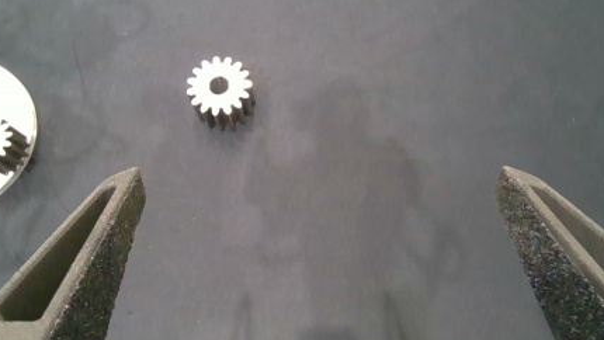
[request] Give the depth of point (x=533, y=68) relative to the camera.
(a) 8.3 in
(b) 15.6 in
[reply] b
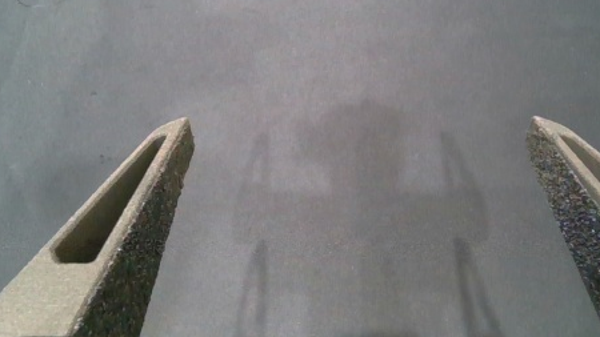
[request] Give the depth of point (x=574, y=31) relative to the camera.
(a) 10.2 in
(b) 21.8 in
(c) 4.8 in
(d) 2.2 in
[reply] a
